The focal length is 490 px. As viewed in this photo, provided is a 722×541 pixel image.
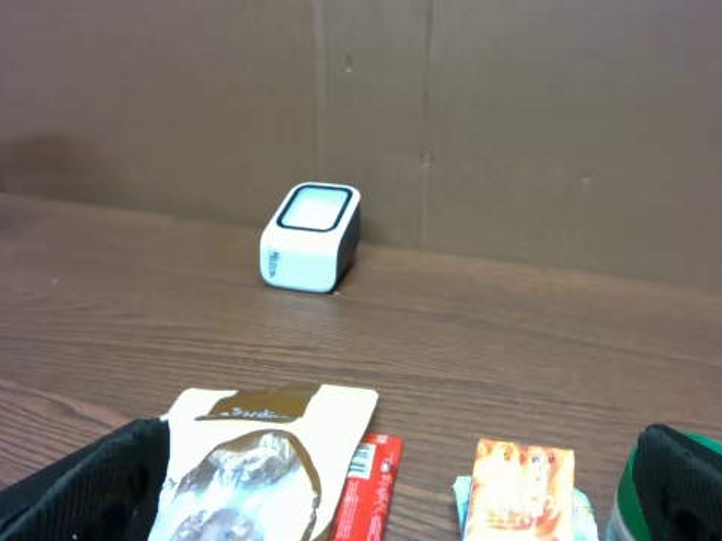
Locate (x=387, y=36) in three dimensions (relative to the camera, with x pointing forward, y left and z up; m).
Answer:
(0.563, -0.032, 0.272)

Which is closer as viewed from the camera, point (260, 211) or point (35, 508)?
point (35, 508)

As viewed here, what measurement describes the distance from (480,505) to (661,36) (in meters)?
0.482

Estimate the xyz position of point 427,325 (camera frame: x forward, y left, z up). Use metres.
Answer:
(0.480, -0.067, -0.054)

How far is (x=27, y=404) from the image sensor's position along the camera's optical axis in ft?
1.271

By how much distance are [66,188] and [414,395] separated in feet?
2.470

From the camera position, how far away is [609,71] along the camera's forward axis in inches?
19.26

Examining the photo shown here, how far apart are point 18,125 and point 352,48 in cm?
60.9

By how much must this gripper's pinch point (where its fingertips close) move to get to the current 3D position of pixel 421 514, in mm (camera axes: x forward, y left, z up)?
(194, -29, -111)

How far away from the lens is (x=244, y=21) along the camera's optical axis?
2.044 feet

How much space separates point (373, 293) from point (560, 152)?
0.267 m

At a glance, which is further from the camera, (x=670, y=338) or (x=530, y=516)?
(x=670, y=338)

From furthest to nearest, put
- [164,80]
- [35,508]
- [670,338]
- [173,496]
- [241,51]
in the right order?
1. [164,80]
2. [241,51]
3. [670,338]
4. [173,496]
5. [35,508]

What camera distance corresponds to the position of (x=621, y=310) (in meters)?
0.499

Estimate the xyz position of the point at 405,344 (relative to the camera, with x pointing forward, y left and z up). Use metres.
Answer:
(0.450, -0.042, -0.069)

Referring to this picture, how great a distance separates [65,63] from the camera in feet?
2.492

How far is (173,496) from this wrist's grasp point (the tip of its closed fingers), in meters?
0.241

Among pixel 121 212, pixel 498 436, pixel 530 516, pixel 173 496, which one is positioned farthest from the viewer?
pixel 121 212

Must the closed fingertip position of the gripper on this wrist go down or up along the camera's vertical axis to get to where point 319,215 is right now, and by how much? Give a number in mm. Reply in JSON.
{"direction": "up", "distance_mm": 96}

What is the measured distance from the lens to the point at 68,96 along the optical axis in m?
0.782

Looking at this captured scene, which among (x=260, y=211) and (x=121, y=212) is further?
(x=121, y=212)

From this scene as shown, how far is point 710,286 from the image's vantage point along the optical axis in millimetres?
532

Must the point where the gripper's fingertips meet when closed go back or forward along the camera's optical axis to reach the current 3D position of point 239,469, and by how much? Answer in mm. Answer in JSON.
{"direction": "forward", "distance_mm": 196}

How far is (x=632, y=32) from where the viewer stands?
46.8 centimetres

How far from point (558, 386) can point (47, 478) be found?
385mm

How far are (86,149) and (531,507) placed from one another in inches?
32.93

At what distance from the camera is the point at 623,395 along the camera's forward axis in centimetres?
37.6
